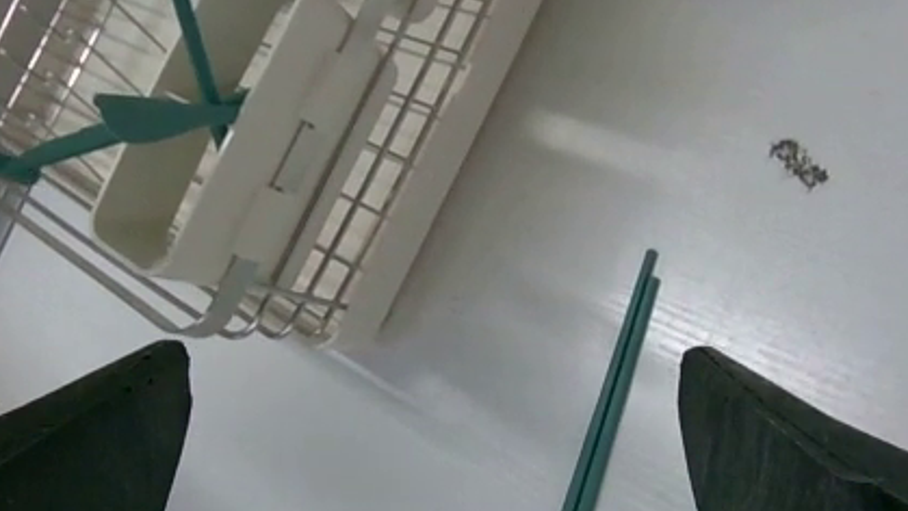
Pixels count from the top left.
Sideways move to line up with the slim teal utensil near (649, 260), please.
Right by 9.2 centimetres.
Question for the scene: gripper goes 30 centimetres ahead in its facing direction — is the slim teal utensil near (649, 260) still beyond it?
No.
